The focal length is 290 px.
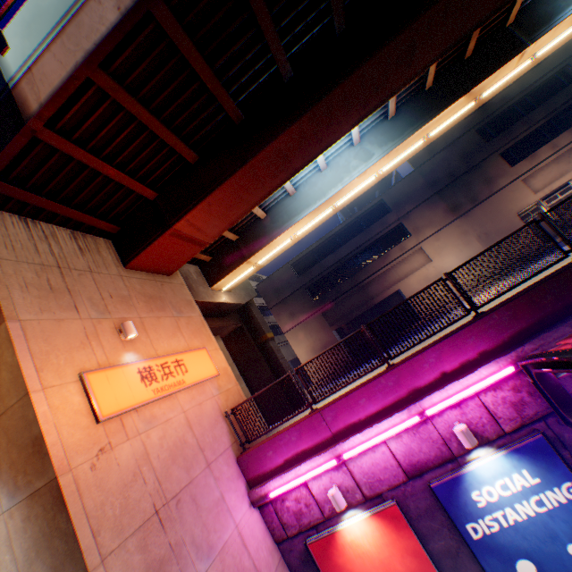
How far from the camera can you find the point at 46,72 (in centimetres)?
582

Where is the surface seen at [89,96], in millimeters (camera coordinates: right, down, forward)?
(-4266, -4130, 6219)

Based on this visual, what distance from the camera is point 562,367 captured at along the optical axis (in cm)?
413

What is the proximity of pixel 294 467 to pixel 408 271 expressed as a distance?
23.1 meters

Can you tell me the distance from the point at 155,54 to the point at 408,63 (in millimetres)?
6749

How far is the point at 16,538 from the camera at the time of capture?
4871mm

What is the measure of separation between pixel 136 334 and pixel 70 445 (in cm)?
288

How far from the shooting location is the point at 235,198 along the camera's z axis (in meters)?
9.21

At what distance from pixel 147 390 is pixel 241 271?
8467 millimetres

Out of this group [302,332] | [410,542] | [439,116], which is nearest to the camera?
[410,542]

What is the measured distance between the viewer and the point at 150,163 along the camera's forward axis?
27.2ft

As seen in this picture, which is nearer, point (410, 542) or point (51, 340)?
point (51, 340)

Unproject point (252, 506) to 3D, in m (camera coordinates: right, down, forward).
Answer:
(-0.91, 5.99, 7.77)

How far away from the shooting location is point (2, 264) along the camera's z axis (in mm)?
5980

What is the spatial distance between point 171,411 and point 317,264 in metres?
23.4

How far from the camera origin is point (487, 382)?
20.6 ft

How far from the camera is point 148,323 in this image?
8625 millimetres

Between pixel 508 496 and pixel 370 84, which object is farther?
pixel 370 84

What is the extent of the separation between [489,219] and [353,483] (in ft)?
85.8

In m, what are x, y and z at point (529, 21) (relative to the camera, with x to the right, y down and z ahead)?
(9.42, -10.22, 11.06)

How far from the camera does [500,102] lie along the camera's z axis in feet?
83.3

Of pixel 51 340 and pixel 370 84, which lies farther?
pixel 370 84

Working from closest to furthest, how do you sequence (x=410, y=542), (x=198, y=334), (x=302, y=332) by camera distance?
(x=410, y=542) → (x=198, y=334) → (x=302, y=332)
